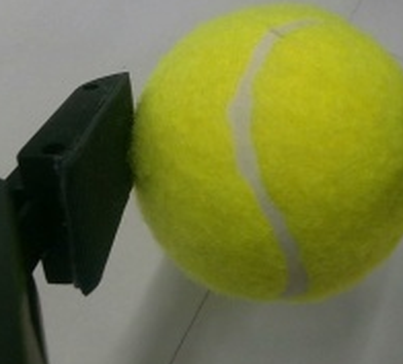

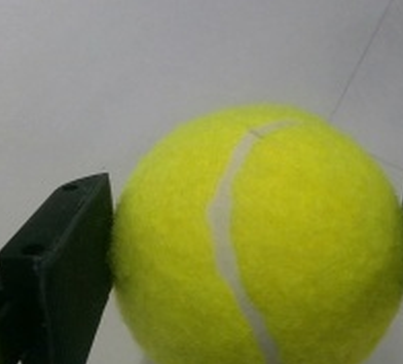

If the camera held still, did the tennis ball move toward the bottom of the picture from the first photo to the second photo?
yes
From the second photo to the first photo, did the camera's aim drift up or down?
down
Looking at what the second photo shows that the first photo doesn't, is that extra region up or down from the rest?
up
